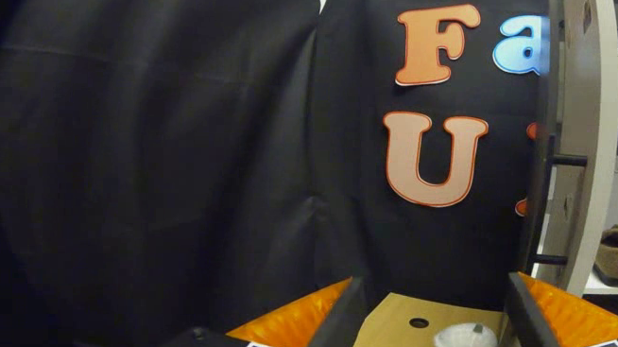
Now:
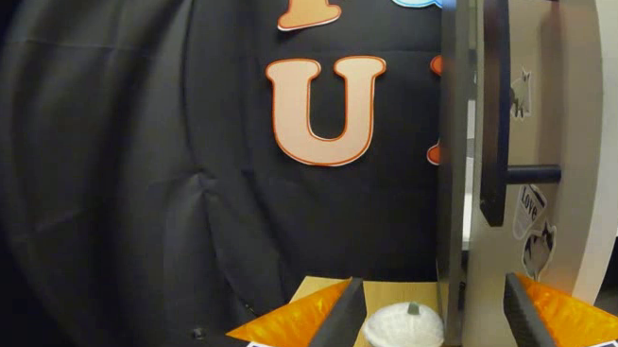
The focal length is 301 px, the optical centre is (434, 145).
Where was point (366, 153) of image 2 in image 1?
[464, 200]
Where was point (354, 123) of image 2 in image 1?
[457, 174]
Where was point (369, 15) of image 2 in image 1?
[476, 78]
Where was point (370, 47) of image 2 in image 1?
[476, 108]
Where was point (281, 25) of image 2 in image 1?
[398, 79]
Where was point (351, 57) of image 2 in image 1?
[458, 116]
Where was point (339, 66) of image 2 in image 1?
[448, 124]
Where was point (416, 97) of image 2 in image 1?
[512, 158]
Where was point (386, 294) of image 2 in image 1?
[457, 316]
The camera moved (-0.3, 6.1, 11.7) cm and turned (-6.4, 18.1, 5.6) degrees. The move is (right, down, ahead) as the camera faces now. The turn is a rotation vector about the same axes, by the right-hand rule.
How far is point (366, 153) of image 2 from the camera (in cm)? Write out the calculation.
In image 1: (464, 200)
Lens distortion: too large to triangulate
Depth ~ 73.9 cm
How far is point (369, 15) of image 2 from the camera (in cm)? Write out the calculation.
In image 1: (476, 78)
Lens distortion: too large to triangulate
Depth ~ 69.1 cm
